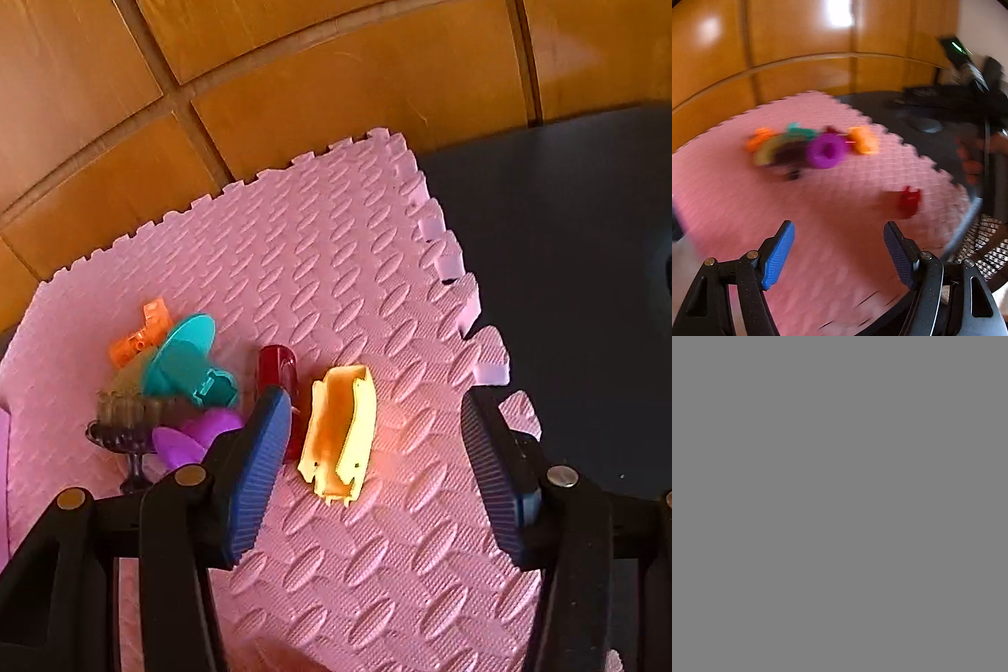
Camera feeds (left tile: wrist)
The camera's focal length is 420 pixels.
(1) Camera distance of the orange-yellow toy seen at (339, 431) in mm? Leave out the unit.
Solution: 199
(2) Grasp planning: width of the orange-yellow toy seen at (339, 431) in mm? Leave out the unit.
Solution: 34
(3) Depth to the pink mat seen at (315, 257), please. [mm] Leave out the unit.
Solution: 333
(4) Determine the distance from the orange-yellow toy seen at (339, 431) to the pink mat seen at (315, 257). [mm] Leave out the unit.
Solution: 167
